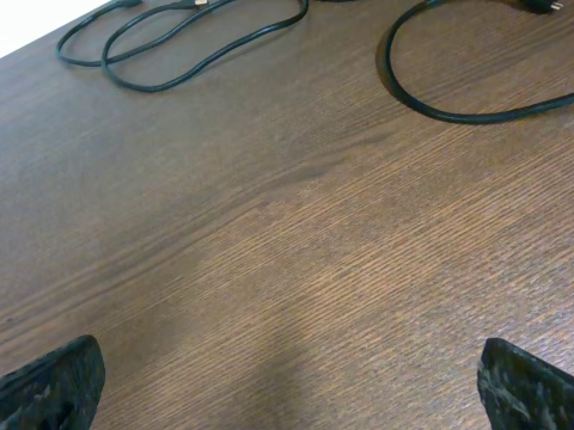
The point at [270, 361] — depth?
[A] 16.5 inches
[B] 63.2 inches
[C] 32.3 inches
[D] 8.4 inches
[D]
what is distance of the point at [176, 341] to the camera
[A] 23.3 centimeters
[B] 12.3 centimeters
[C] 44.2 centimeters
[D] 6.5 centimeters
[A]
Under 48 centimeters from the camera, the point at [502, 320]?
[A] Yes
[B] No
[A]
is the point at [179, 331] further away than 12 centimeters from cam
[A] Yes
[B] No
[A]
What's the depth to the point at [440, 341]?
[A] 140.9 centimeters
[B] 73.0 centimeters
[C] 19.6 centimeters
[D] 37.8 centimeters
[C]
